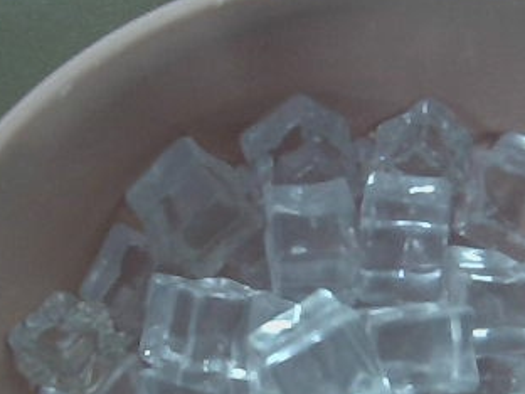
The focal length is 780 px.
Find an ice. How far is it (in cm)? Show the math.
Pixel: (313, 351)
Edges: (278, 392), (372, 345)
Size in the image = √((372 − 278)² + (392 − 345)²) = 105 px
True size ≈ 2.0 cm
Depth = focal length × true size ÷ size in the image = 780 × 2.0 ÷ 105 = 14.9 cm
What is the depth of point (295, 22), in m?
0.15
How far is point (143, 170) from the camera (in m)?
0.19
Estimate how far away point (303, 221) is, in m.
0.18
